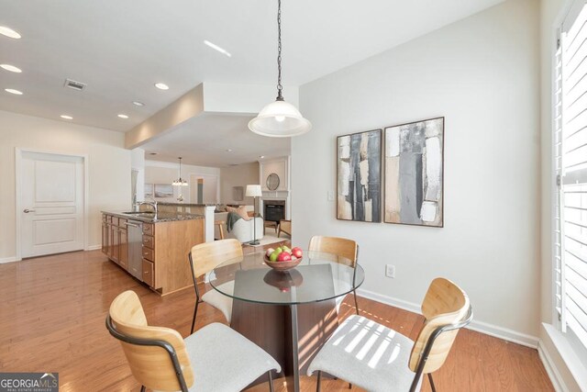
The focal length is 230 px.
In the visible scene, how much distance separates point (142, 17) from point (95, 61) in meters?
1.10

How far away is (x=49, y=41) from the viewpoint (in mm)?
2256

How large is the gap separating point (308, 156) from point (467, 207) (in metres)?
1.80

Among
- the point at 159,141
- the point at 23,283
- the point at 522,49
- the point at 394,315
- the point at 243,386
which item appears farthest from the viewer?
the point at 159,141

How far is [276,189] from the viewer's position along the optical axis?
8.25 m

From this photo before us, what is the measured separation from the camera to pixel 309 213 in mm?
3100

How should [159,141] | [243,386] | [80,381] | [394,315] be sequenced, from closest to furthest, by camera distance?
[243,386] < [80,381] < [394,315] < [159,141]

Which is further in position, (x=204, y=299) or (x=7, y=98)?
(x=7, y=98)

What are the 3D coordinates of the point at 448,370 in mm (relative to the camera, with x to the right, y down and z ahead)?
(1042, 1175, 1570)

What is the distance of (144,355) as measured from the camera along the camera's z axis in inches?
30.0

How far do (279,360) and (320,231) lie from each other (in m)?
1.70

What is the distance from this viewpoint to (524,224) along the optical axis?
1.78m

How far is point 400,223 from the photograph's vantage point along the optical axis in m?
2.34

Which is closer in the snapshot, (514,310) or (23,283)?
(514,310)

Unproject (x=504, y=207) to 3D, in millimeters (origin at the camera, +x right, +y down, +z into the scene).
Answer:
(1681, 95, 1852)

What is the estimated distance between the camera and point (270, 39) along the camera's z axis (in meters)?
2.23

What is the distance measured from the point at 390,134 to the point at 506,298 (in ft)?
5.56

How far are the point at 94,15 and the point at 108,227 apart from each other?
337 centimetres

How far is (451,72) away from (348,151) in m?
1.15

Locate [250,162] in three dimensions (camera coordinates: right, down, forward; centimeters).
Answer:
(-172, -133, 939)

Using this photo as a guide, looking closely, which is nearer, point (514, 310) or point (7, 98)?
point (514, 310)

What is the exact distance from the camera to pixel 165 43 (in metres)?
2.29

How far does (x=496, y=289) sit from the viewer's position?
189 centimetres
